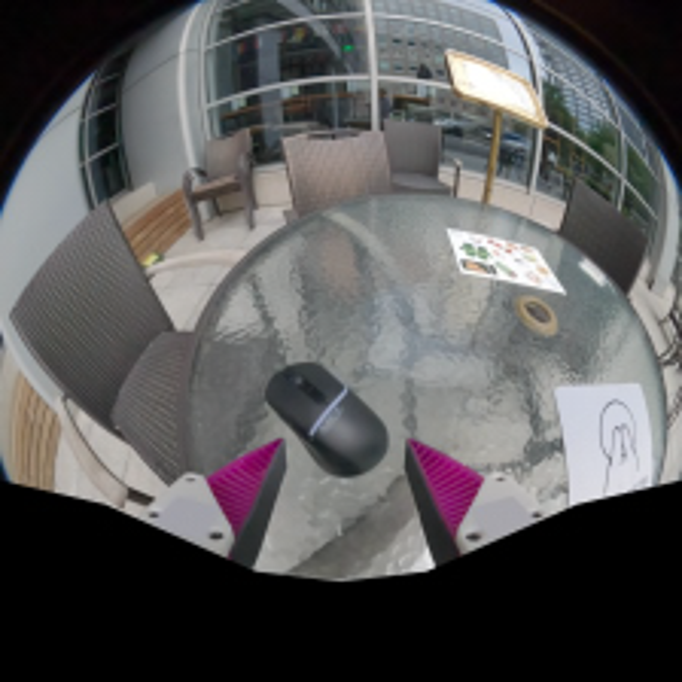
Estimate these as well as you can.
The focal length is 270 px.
> Which of the point at <531, 202> and the point at <257, 473> is the camera farther from?
The point at <531, 202>
> What's the length of the vector from the point at <257, 473> to the point at <327, 366>?
0.163 meters
> How far away does the point at <327, 366> sit from the point where this was shot?
0.267 meters
> what is distance of the point at <150, 248> to the camera
1.931 meters
> Could you estimate how far the point at <193, 284> is from the camera?
1.646 meters
> Depth to the point at <208, 321>, please.
0.319 meters
> Depth estimate for the point at <293, 339>, please.
0.293 meters
